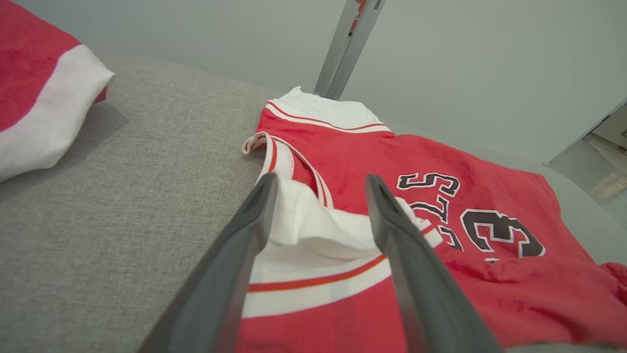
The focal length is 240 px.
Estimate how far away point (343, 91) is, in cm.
64.3
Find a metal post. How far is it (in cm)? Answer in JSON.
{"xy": [348, 44], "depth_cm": 55.8}
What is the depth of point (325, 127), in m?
0.260
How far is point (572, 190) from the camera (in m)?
0.456
